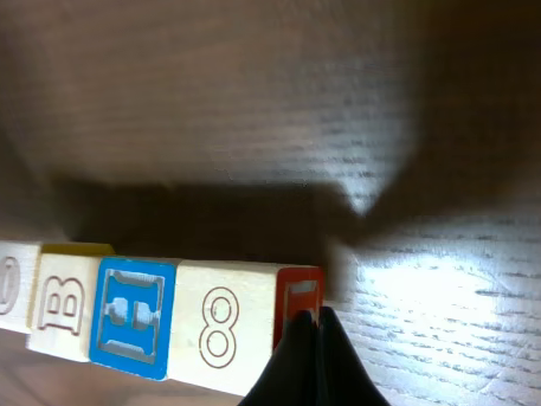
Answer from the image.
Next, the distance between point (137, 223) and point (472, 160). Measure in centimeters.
11.5

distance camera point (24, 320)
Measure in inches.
5.3

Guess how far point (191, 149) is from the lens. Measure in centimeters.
12.1

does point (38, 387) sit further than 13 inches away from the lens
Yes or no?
No.

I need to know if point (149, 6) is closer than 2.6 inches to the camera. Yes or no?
No.

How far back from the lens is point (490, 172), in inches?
3.2

